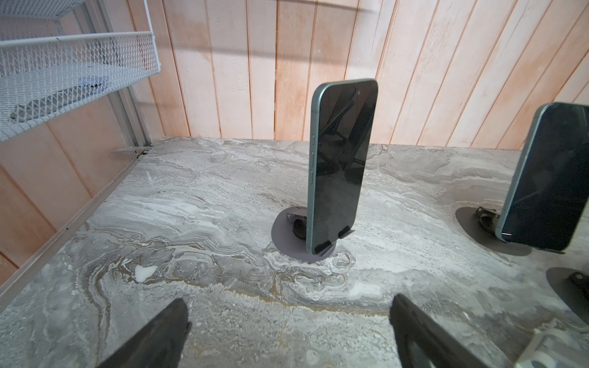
> Tell me the distance from the viewpoint to point x=328, y=62. Answer in inches.
15.9 inches
> Find the distance between point x=92, y=62 and the camera. Answer in inches.
8.7 inches
> Point x=386, y=82 — depth? Answer in inches.
16.9 inches
